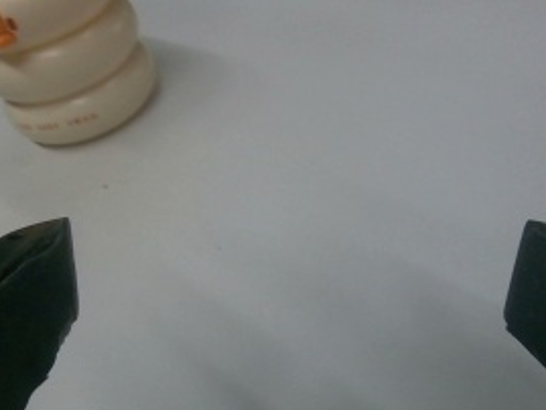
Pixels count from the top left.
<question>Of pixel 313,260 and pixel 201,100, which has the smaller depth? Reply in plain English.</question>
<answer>Pretty sure it's pixel 313,260.</answer>
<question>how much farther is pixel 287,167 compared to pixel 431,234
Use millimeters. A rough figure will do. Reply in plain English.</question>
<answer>Roughly 41 millimeters.</answer>
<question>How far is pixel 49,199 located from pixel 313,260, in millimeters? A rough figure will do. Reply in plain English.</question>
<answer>It comes to 157 millimeters.</answer>
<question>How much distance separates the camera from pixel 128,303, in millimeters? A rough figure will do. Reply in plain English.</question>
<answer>I'd estimate 188 millimeters.</answer>
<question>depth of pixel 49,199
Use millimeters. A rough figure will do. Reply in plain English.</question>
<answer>244 millimeters.</answer>
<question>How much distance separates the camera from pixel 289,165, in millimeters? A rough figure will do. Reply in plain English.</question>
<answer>It's 230 millimeters away.</answer>
